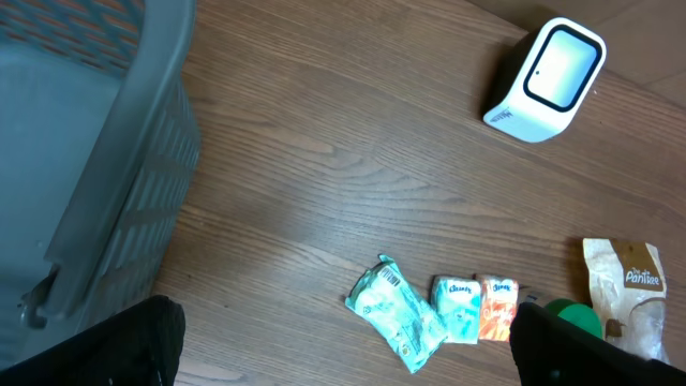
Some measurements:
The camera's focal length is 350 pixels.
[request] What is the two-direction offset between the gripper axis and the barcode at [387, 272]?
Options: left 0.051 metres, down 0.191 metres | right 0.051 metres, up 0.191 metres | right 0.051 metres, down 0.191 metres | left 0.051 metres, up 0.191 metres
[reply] right 0.051 metres, down 0.191 metres
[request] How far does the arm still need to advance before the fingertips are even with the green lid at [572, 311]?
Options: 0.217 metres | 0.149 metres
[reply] 0.217 metres
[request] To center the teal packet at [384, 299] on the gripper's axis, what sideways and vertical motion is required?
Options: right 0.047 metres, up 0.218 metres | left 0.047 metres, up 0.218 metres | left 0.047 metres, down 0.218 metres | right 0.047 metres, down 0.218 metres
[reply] right 0.047 metres, down 0.218 metres
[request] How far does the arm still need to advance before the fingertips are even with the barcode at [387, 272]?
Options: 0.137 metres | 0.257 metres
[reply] 0.257 metres
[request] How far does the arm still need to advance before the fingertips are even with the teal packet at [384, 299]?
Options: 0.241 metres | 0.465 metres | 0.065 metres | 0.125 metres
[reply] 0.241 metres
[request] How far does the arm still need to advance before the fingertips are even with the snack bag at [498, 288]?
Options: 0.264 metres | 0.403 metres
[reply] 0.264 metres
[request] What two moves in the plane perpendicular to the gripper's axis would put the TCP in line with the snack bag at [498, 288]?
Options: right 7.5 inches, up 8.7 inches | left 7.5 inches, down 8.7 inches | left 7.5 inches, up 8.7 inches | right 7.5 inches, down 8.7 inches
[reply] right 7.5 inches, down 8.7 inches
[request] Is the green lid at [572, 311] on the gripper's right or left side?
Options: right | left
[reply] right
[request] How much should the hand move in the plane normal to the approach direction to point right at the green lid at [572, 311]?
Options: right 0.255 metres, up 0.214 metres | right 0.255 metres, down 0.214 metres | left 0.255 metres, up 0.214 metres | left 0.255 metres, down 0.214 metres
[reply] right 0.255 metres, down 0.214 metres
